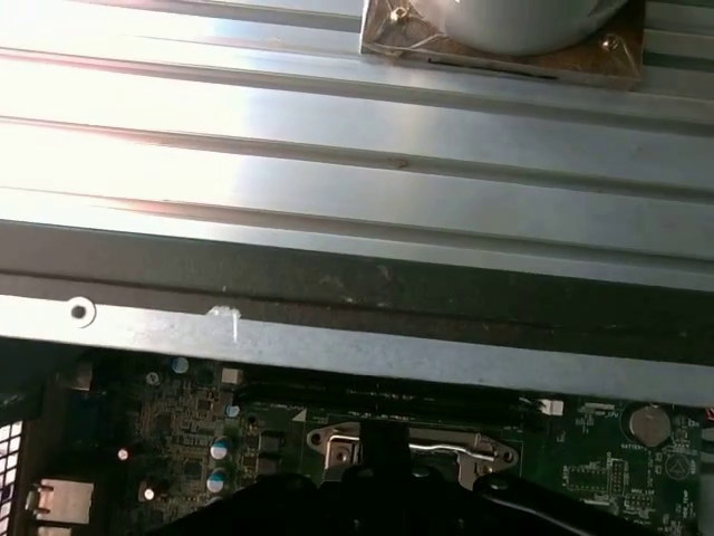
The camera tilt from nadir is 6 deg.
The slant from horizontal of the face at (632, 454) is 1 deg.
